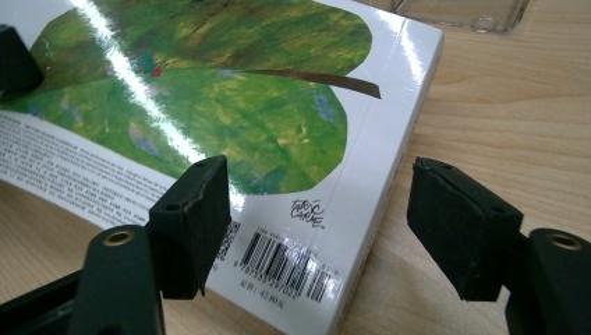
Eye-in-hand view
**With a gradient filter shading the lower part of the frame, which of the barcode located at (282, 263) or the book located at (278, 84) receives heavier shading?**
the barcode

**If y coordinates were measured upward from the bottom edge of the photo, which of the book located at (278, 84) or the barcode located at (282, 263) would have the larger y?**
the book

